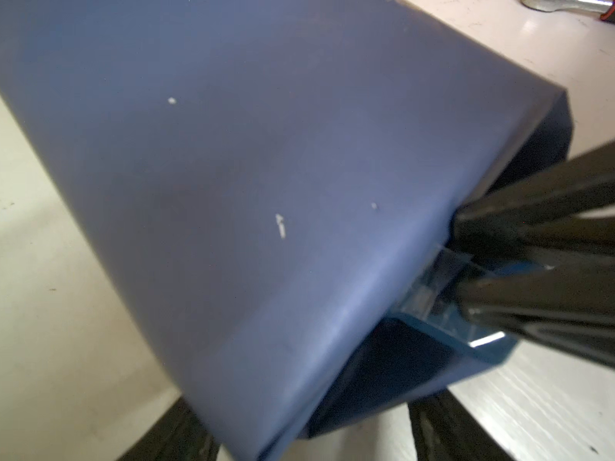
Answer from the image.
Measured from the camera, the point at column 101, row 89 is 81 mm away.
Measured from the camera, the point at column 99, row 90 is 80 mm away.
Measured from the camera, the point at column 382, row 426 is 106 mm away.
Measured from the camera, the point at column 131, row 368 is 116 mm away.
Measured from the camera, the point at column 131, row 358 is 118 mm away.
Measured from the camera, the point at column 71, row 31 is 90 mm away.
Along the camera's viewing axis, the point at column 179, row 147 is 72 mm out.
